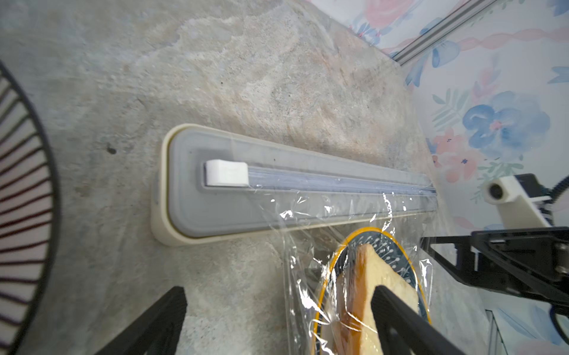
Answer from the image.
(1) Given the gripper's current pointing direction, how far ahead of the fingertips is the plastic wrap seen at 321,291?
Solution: ~4.2 cm
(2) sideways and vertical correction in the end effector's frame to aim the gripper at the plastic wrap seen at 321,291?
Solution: right by 3.2 cm and down by 5.8 cm
